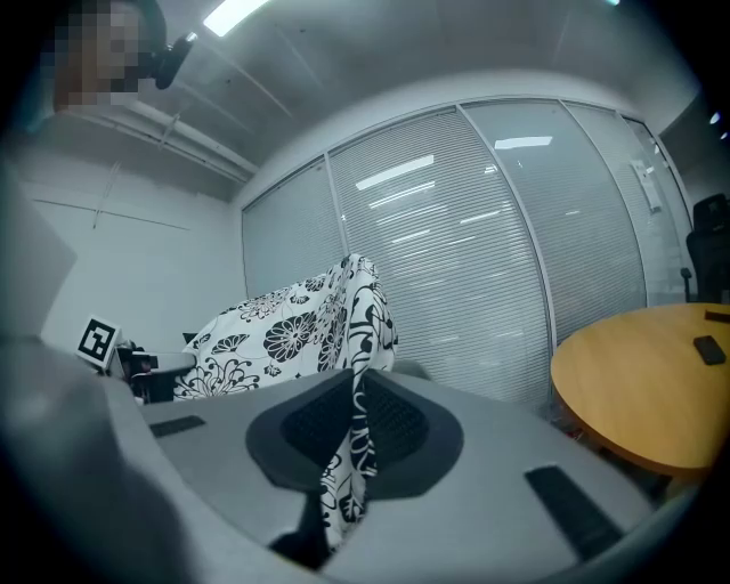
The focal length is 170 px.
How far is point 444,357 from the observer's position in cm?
51.8

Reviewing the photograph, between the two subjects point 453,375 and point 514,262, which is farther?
point 453,375

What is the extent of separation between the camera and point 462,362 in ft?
1.651

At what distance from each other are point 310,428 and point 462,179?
56.2cm

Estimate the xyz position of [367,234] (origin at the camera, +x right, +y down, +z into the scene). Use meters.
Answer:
(0.006, -0.164, 0.495)

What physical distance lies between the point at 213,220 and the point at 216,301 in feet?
1.436

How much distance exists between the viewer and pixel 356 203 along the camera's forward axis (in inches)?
19.00

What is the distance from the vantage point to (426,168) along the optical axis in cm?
40.4

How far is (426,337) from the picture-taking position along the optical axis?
0.523 metres

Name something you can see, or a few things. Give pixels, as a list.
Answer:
- desk [639,388]
- cloth [284,331]

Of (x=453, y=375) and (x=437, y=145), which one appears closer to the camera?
(x=437, y=145)

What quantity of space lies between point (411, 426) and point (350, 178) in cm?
57.1

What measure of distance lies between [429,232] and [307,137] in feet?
1.730

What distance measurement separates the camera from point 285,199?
547 mm

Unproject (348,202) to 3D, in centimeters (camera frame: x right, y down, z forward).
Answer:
(-5.3, -26.5, 48.9)

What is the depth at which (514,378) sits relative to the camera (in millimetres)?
463

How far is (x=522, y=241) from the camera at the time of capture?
38.0 centimetres
